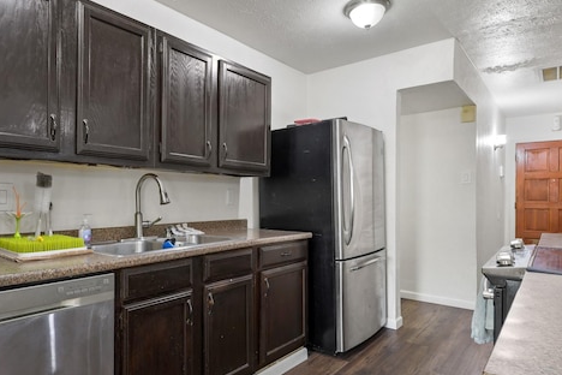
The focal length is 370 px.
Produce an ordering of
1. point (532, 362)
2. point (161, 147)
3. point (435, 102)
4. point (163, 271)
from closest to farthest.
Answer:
point (532, 362) < point (163, 271) < point (161, 147) < point (435, 102)

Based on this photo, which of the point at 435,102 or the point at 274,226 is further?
the point at 435,102

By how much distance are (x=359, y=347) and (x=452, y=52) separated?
2.46 meters

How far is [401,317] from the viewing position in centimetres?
354

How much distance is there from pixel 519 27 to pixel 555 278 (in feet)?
8.31

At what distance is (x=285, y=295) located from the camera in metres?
2.44

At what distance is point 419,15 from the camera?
2.76 m

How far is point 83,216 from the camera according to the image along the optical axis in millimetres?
1958

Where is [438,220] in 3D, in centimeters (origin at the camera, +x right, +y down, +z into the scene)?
(170, 37, 420)

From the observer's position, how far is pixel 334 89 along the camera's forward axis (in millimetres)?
3729

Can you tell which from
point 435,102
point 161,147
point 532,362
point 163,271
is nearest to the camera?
point 532,362

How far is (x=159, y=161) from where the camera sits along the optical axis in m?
2.00

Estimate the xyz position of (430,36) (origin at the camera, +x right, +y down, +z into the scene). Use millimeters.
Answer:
(1160, -1180, 3118)

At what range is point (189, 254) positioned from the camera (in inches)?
69.4

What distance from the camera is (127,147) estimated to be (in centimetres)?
182

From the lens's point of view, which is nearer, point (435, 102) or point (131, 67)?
point (131, 67)

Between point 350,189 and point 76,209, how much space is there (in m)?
1.83

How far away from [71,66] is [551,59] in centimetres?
405

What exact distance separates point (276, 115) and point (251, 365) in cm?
216

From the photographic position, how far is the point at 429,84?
3246 millimetres

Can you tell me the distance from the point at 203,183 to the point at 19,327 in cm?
169

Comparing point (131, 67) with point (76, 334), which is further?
point (131, 67)

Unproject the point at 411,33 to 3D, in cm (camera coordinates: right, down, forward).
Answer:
(99, -118, 303)
